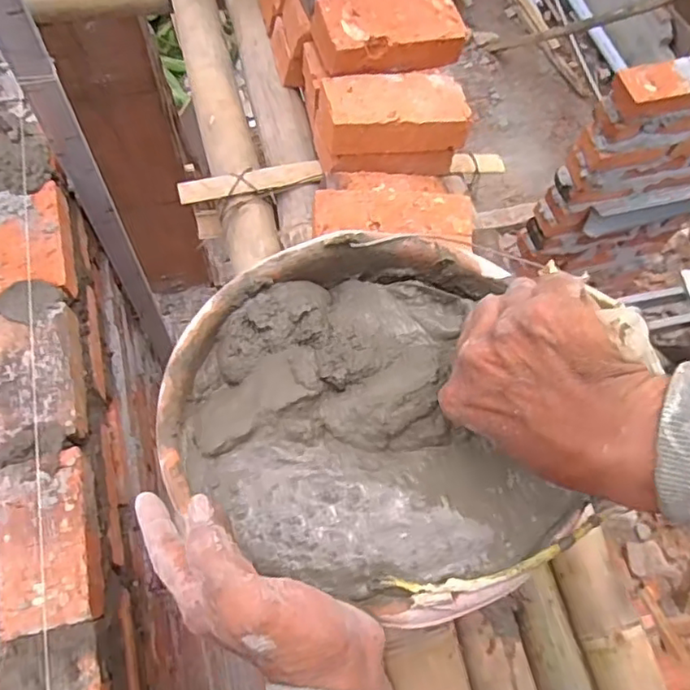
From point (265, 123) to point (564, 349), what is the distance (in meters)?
0.58

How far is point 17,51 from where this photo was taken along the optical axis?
1.910 feet

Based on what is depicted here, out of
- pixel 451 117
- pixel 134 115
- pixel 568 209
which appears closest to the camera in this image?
pixel 451 117

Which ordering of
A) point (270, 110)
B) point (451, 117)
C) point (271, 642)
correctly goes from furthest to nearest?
point (270, 110), point (451, 117), point (271, 642)

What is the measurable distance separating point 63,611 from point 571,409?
45.3cm

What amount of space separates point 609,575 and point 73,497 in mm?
502

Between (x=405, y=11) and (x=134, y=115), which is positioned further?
(x=134, y=115)

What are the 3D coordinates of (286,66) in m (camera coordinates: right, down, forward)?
(-0.074, -0.352, 0.762)

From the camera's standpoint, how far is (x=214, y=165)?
76.0 centimetres

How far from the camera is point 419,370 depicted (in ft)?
1.29

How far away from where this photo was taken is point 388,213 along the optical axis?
60.4 centimetres

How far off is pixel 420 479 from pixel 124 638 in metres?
0.38

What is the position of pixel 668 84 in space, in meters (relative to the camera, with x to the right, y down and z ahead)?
(0.599, -0.482, 1.116)

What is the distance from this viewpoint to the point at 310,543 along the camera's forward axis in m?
0.36

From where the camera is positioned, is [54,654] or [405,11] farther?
[405,11]

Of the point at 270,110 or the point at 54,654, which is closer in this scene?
the point at 54,654

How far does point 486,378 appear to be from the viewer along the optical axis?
315 mm

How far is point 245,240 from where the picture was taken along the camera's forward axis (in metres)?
0.68

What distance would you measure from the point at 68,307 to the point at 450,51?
0.52 metres

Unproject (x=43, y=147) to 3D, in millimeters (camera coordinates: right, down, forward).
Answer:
(-363, -238, 730)

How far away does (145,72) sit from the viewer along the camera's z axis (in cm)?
211.6

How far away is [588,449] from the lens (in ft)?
0.93

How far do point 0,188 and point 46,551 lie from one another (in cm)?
43.6
